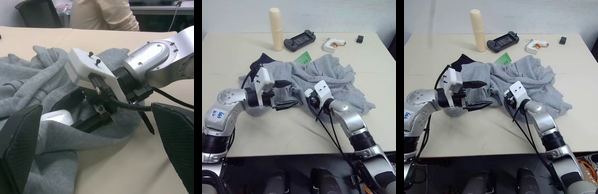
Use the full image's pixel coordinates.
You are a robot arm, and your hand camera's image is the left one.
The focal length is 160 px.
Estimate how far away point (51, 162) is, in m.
0.188
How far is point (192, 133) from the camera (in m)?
0.066
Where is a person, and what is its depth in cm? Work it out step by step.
Pixel: (104, 14)
Edge pixels: (70, 13), (134, 15)
Apparent size = sqrt((134 - 70)**2 + (15 - 13)**2) = 64 px
True size ~ 34.0 cm
Distance from the camera = focal length * true size / apparent size = 160 * 34.0 / 64 = 85.0 cm
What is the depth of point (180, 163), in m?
0.074
